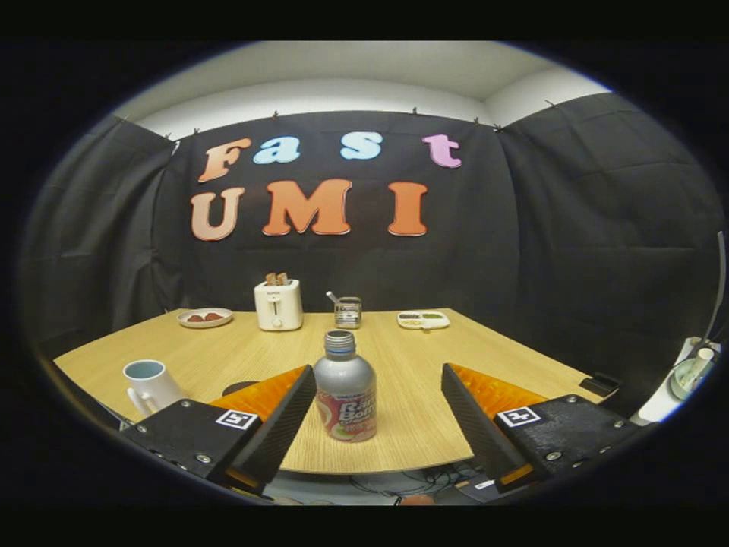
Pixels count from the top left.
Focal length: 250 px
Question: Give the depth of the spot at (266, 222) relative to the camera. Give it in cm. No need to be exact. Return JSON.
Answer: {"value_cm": 96}

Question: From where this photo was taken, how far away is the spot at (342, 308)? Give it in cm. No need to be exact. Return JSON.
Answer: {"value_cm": 76}

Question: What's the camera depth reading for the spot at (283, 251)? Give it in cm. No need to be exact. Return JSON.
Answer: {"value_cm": 96}

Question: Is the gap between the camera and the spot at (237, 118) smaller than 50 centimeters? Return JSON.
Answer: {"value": false}

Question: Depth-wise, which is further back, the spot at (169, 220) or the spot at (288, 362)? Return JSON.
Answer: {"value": "spot at (169, 220)"}

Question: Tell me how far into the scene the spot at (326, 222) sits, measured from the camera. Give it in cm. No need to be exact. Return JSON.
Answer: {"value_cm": 96}

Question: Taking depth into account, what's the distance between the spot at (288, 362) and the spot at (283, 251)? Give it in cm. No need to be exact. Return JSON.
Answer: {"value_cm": 58}

